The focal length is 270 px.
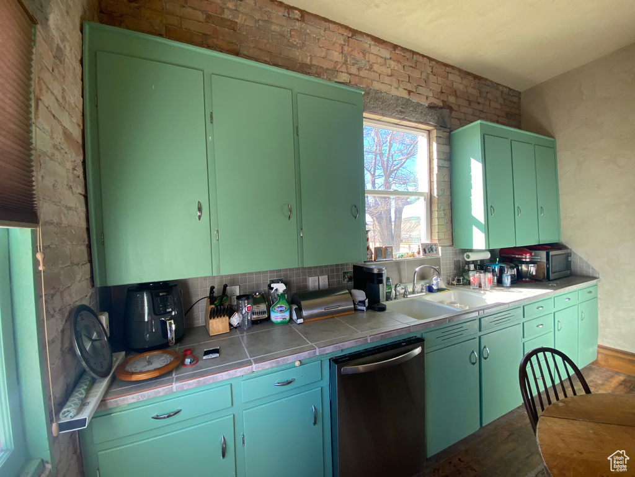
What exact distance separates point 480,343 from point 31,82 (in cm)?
273

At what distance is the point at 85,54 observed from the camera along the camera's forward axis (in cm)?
126

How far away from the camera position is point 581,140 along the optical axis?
300 centimetres

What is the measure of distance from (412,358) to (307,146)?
1.49m

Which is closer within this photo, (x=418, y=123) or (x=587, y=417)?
(x=587, y=417)

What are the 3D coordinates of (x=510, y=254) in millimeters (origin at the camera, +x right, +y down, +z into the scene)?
(2282, 195, 3172)

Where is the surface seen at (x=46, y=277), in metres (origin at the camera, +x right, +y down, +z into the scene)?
(-0.92, 0.13, 0.91)

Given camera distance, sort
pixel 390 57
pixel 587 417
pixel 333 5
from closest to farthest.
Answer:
pixel 587 417, pixel 333 5, pixel 390 57

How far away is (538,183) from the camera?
3.02 m

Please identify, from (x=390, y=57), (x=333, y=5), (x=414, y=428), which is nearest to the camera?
(x=414, y=428)

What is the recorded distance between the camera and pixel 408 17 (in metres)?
2.18

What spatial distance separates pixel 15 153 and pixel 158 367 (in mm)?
949

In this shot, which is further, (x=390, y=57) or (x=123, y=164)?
(x=390, y=57)

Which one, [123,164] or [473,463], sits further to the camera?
[473,463]

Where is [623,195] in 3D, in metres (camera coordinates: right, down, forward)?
(3.14, -0.44, 2.74)

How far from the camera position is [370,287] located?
2135mm

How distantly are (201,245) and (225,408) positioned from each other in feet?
2.67

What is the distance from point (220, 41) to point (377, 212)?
182cm

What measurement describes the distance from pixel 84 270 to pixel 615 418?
2.40 m

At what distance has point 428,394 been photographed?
176cm

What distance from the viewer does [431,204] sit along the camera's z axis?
2.85 meters

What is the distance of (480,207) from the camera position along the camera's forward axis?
2.63m

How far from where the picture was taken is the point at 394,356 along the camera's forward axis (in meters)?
1.56
